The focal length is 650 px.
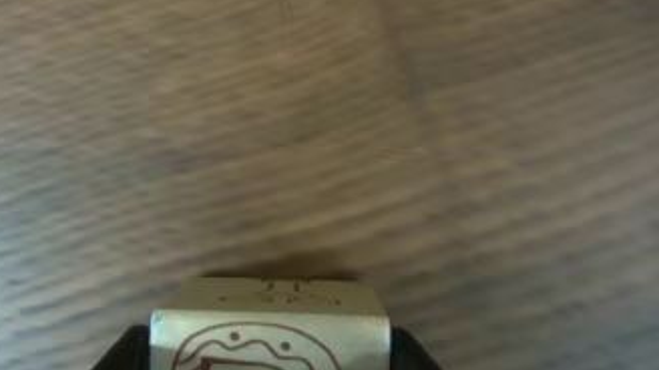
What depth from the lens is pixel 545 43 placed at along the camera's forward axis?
0.374 ft

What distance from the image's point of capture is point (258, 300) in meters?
0.092

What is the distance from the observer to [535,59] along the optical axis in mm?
114

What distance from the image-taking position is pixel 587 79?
0.114 metres

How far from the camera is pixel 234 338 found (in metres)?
0.083

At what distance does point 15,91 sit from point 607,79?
0.104 metres

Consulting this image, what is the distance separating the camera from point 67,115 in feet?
0.368

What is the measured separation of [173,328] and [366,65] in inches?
2.20

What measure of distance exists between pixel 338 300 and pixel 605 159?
0.053 meters

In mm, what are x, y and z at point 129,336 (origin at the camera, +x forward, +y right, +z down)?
(87, -27, 20)

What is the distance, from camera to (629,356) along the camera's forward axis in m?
0.114

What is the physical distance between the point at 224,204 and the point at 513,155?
50 millimetres

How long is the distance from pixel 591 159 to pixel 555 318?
0.089 feet

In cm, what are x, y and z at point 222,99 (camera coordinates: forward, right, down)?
(11.3, -1.9, -1.5)

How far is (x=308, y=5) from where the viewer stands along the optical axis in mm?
113

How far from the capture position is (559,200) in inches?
4.49

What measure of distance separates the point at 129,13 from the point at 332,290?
0.060 metres

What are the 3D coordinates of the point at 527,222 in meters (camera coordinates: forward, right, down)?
(0.114, 0.033, 0.006)
